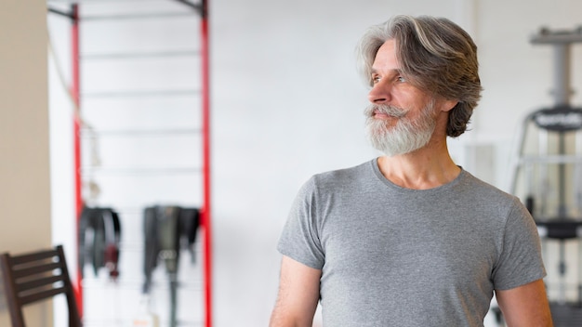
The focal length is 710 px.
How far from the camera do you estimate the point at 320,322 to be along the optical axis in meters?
4.29

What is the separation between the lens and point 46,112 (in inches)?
110

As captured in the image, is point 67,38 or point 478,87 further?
point 67,38

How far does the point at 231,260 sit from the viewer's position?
4516 millimetres

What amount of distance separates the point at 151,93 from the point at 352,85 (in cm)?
125

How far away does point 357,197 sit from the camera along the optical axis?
5.44ft

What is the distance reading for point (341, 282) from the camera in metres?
1.60

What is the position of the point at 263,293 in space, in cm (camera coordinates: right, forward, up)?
(-17, 451, -82)

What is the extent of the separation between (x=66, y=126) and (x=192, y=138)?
90cm

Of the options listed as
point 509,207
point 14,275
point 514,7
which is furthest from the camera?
point 514,7

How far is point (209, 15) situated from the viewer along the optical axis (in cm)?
448

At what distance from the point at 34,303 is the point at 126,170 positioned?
183 centimetres

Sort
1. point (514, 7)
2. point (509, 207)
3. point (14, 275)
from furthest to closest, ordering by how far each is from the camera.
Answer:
1. point (514, 7)
2. point (14, 275)
3. point (509, 207)

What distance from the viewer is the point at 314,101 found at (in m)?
4.40

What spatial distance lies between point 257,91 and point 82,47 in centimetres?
121

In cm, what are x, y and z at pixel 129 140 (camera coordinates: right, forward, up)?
(-104, 460, 15)

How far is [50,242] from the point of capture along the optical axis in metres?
2.88

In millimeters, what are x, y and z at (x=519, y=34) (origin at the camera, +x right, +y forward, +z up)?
(1369, 4273, 772)

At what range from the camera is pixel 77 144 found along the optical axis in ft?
14.4

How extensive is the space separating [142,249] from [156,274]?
233 millimetres

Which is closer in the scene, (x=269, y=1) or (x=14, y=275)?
(x=14, y=275)

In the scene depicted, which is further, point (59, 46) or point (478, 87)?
point (59, 46)

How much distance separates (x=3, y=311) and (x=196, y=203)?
202 centimetres
